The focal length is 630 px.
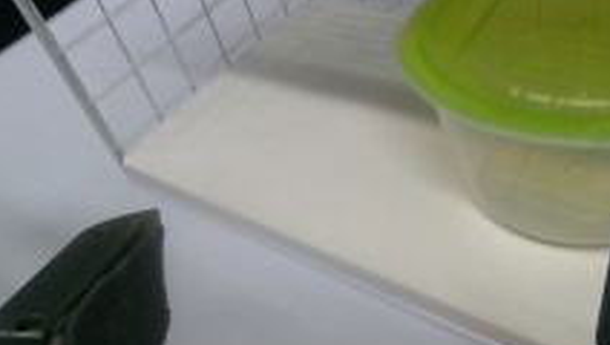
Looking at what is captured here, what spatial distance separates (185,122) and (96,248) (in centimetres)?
22.5

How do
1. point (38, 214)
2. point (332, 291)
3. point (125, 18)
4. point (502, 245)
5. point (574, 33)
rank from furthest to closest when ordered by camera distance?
point (125, 18) → point (38, 214) → point (332, 291) → point (502, 245) → point (574, 33)

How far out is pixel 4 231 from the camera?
0.301 meters

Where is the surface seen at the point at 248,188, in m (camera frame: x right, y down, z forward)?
(-0.023, 0.007, 0.259)

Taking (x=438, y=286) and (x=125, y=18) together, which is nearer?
(x=438, y=286)

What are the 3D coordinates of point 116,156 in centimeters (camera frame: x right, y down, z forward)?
(-8.8, -0.7, 29.6)

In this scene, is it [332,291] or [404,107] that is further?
[404,107]

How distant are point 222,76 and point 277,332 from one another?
0.154m

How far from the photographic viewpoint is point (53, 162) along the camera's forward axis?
335 mm

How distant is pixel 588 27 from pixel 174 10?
0.311 meters

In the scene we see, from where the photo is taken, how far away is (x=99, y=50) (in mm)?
418

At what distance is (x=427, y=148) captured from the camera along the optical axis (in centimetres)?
24.8

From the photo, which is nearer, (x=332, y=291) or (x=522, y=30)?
(x=522, y=30)

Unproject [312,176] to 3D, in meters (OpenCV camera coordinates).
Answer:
(0.003, 0.002, 0.254)

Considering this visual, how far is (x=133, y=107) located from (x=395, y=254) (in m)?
0.199

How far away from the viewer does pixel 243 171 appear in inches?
10.50

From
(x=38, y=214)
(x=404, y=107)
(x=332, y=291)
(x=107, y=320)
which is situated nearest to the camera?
(x=107, y=320)

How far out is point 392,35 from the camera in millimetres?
313

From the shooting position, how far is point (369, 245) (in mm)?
219

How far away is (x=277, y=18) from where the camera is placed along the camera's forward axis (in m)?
0.380

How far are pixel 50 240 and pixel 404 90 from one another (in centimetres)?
17.4

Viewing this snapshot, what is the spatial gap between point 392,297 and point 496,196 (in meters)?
0.050

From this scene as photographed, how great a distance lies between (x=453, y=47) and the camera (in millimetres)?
188
